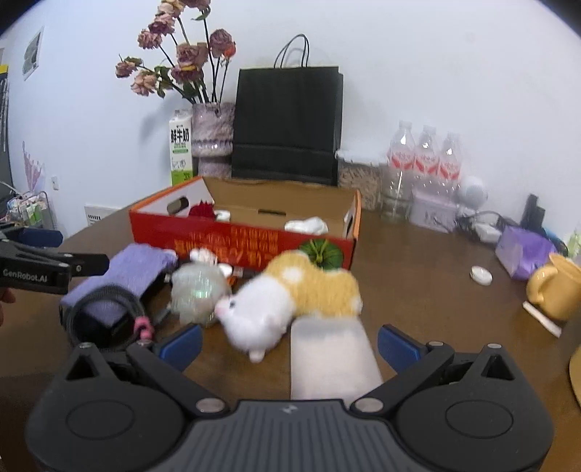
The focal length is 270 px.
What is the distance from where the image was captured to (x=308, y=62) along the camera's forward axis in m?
0.566

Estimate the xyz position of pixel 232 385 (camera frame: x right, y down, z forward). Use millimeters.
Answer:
(-49, 103, 206)

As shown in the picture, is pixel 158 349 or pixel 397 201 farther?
pixel 397 201

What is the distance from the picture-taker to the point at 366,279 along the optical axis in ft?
1.178

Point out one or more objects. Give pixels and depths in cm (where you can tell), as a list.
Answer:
- red cardboard box [225, 238]: 33.0 cm
- frosted white box [330, 359]
- yellow mug [555, 290]
- purple cloth [123, 271]: 28.4 cm
- black coiled cable [105, 312]
- clear glittery ball [198, 290]

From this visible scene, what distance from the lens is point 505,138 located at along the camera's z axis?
48.4 centimetres

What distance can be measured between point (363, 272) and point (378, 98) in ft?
1.582

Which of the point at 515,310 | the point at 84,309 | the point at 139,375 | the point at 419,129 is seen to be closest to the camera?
the point at 139,375

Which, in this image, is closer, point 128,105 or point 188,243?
point 188,243

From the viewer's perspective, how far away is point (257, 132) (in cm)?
59.7

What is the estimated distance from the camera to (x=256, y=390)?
204mm

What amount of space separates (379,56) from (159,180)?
2.726 ft

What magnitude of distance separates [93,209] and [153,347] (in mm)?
1403

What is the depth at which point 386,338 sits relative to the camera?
0.122 m

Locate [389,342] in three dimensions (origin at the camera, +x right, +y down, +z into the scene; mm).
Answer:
(46, 38, 117)

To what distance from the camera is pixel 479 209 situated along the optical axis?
22.78 inches

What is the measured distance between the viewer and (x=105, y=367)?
6.3cm

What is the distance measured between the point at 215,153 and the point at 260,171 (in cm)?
13.7
